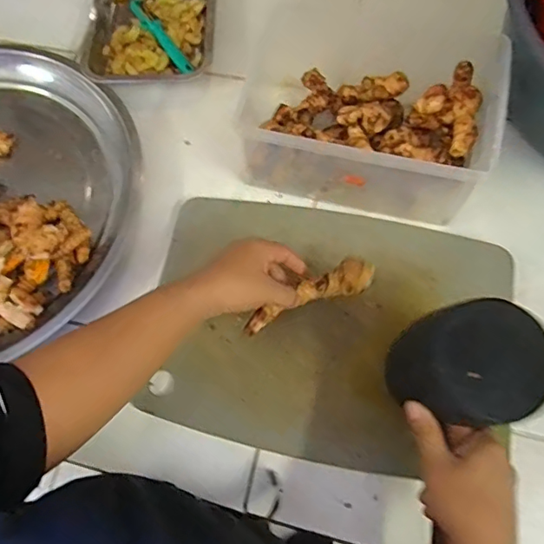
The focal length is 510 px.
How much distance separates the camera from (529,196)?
2.116 ft

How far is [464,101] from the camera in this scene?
599mm

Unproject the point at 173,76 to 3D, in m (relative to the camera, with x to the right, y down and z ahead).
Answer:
(-0.141, -0.277, 0.705)

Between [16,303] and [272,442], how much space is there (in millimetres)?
330

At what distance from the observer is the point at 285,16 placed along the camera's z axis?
67.4cm

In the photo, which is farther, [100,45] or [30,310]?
[100,45]

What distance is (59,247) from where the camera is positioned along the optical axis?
1.938 ft

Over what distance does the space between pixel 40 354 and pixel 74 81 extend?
413mm

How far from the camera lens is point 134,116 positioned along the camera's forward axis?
2.259 ft

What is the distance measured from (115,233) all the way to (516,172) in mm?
498

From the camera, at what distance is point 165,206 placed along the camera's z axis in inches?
24.90

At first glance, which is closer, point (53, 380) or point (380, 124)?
point (53, 380)

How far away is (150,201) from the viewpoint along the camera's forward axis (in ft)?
2.06

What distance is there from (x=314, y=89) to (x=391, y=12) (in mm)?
215

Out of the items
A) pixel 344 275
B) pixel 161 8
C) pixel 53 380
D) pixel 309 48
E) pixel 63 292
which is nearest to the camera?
pixel 53 380

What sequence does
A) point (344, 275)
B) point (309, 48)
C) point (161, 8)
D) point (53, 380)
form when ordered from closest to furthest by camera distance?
point (53, 380), point (344, 275), point (309, 48), point (161, 8)

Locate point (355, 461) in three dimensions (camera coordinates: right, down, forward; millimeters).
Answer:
(84, 193, 531)

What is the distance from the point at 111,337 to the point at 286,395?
0.21m

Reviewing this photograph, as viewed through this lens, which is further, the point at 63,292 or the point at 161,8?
the point at 161,8

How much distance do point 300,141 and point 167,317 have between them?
0.805ft

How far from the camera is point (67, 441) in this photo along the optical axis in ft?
1.33

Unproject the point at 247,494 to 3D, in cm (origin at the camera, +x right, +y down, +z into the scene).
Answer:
(-2.6, 22.7, 52.2)

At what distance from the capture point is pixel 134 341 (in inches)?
17.16
